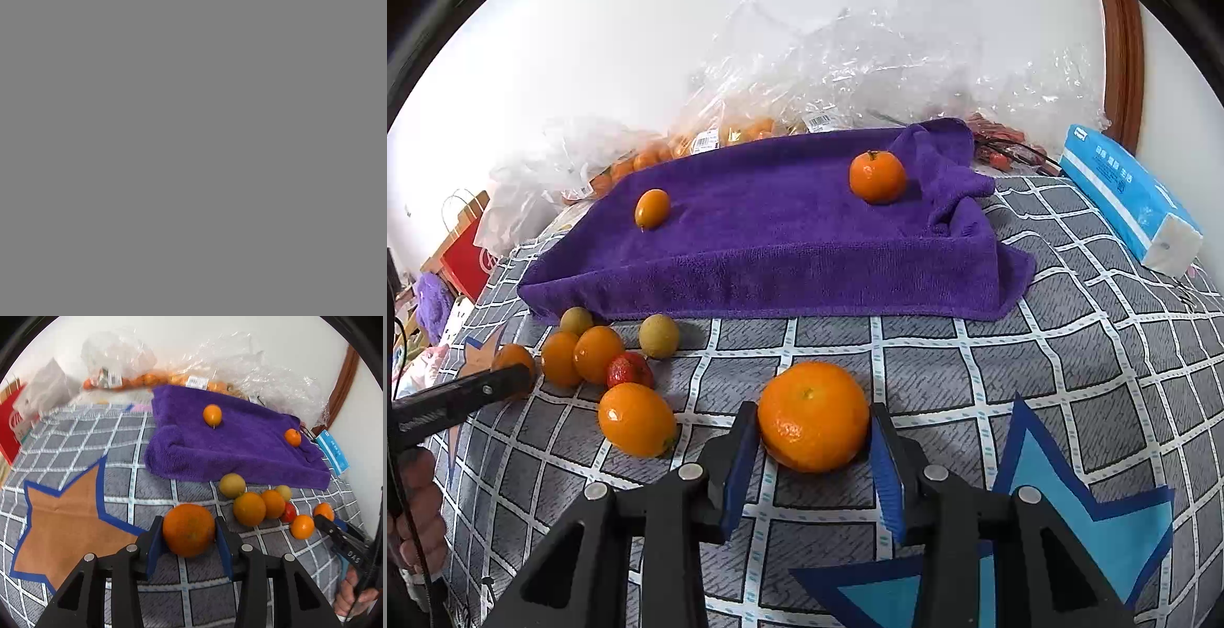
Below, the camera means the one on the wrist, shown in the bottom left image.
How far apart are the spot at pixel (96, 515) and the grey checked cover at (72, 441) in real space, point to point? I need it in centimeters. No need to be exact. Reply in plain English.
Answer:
Approximately 14 cm.
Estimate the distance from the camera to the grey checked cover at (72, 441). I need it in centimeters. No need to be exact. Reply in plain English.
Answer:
Approximately 16 cm.
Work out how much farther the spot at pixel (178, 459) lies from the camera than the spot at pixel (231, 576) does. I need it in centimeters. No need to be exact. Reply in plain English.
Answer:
7 cm farther.
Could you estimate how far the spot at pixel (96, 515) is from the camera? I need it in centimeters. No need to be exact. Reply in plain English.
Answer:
It's about 11 cm away.
